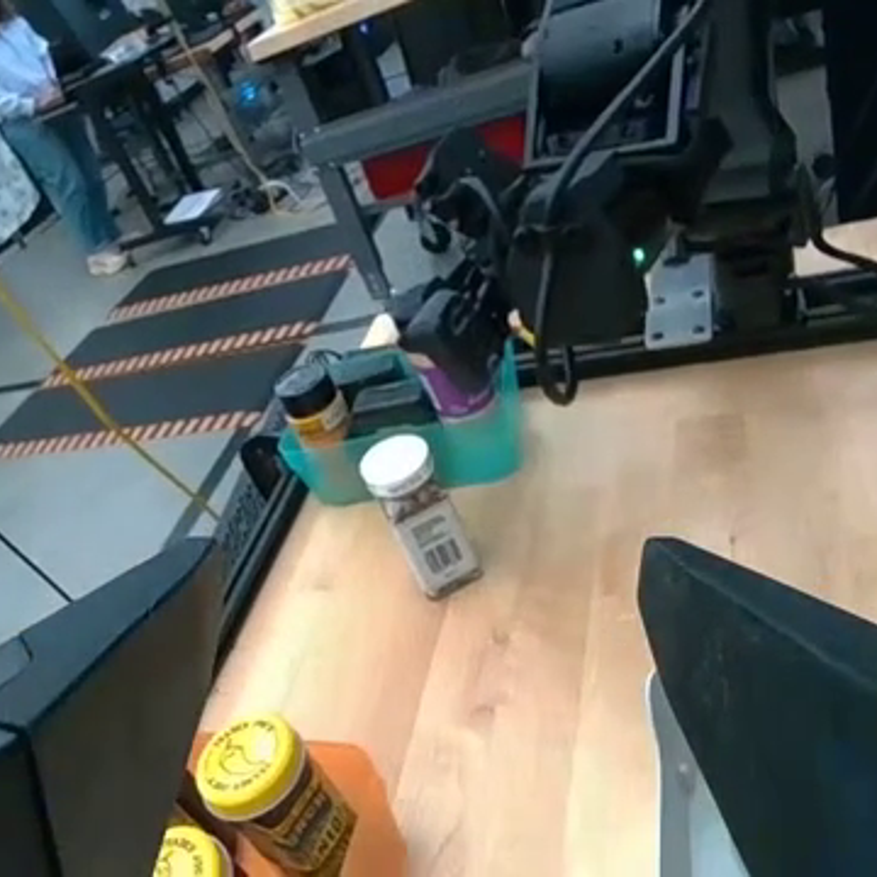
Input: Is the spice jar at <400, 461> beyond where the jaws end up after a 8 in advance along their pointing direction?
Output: Yes.
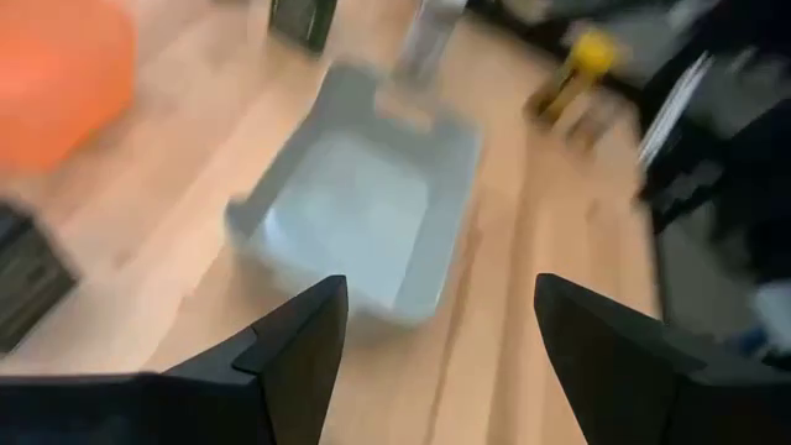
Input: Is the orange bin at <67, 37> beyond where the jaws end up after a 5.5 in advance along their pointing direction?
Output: Yes.
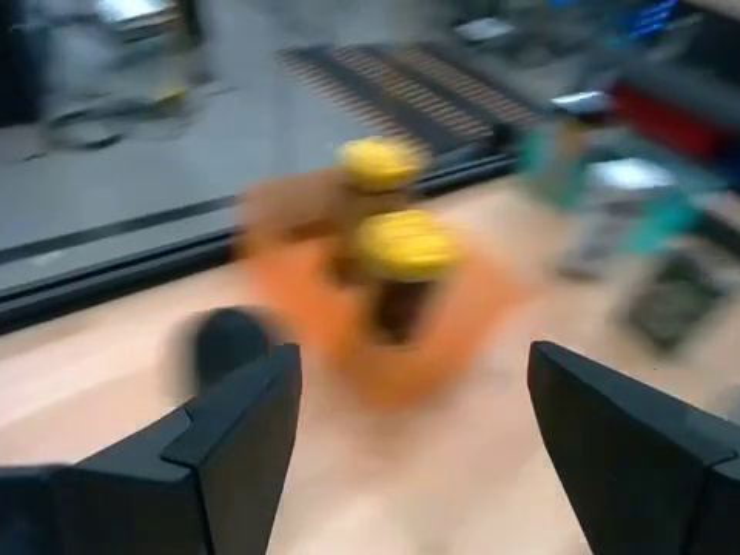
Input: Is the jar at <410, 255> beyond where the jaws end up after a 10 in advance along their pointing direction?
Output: No.
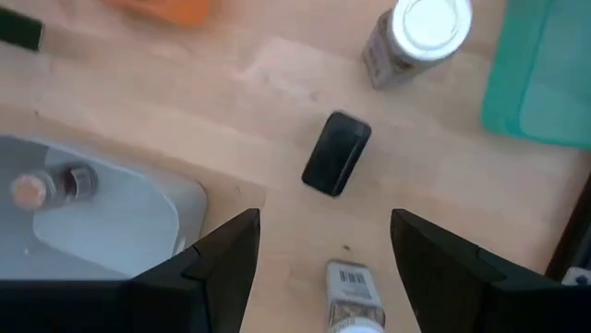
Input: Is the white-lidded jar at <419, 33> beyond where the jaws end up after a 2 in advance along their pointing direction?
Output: Yes.
